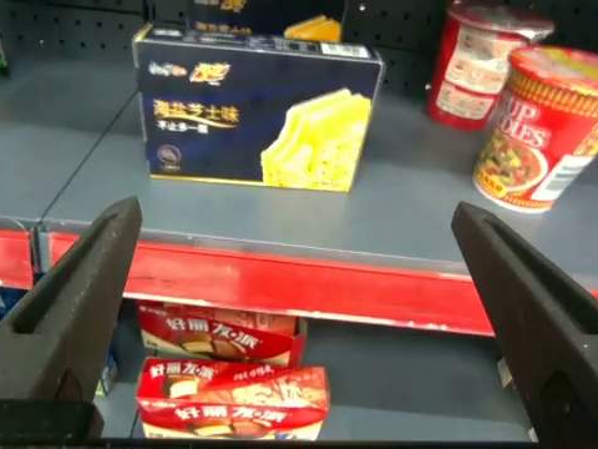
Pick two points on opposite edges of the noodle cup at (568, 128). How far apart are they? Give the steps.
Real span: about 12.2 cm
Endpoints: (542, 211), (592, 54)
Span in the image = sqrt((592 - 542)^2 + (211 - 54)^2) = 165 px
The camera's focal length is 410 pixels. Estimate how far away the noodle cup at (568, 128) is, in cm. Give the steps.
Depth = focal length * real span / span in the image = 410 * 12.2 / 165 = 30.3 cm
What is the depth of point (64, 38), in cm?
46.2
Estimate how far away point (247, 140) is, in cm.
28.9
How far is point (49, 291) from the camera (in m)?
0.084
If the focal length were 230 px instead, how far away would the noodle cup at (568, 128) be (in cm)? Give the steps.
Depth = focal length * real span / span in the image = 230 * 12.2 / 165 = 17.0 cm
